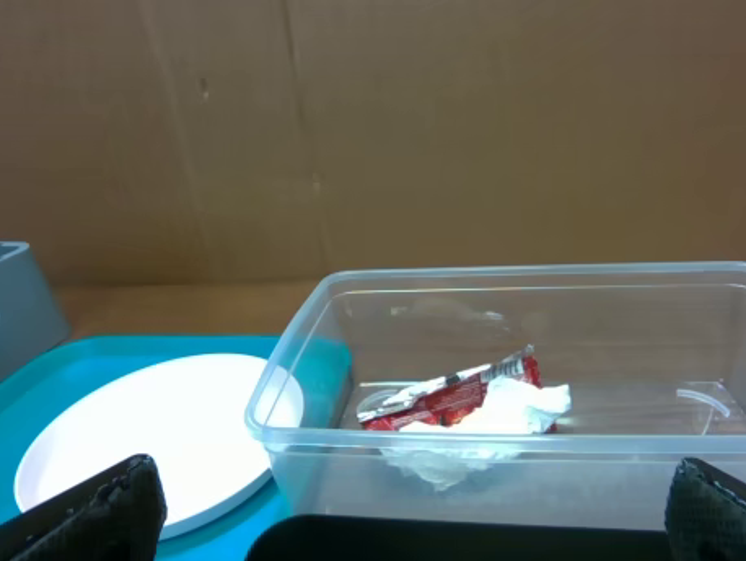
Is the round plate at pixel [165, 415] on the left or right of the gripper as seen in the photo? left
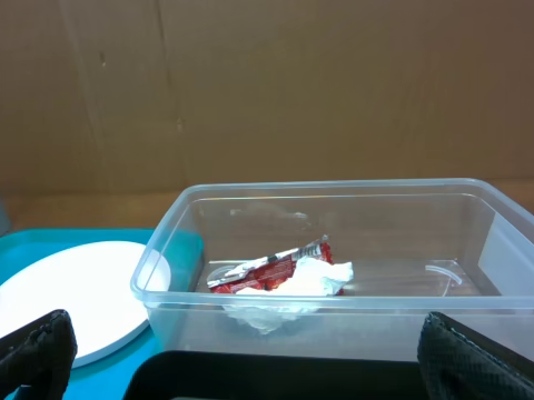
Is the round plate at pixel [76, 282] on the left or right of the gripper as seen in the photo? left
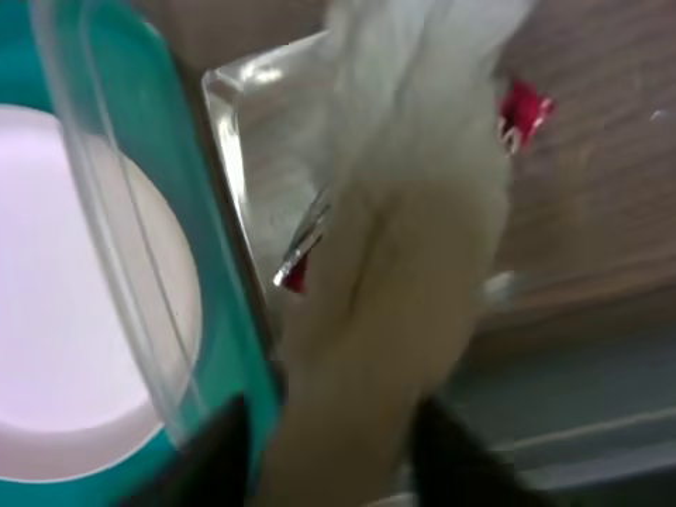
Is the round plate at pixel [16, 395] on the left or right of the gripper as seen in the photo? left
